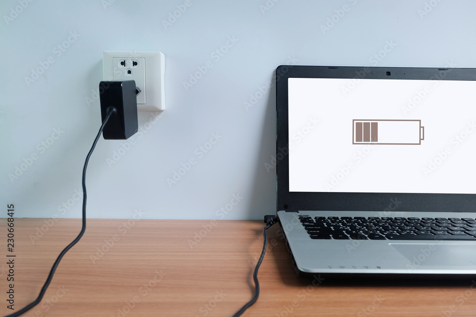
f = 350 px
(1) How long do you think the power adapter at (123, 107) is? A rough figure will do.
Solution: At its longest, the power adapter at (123, 107) measures roughly 8 centimeters.
(2) will need to grip the power adapter at (123, 107), how wide is it
A rough figure will do.
Solution: The power adapter at (123, 107) is roughly 5 centimeters across.
(3) Let's figure out how wide the wall outlet is. A rough figure will do.
Solution: Edge to edge, the wall outlet spans 9 centimeters.
(4) From where this photo was taken, how far away is the power adapter at (123, 107)? A rough figure will do.
Solution: Relative to the camera, the power adapter at (123, 107) sits at a depth of 45 centimeters.
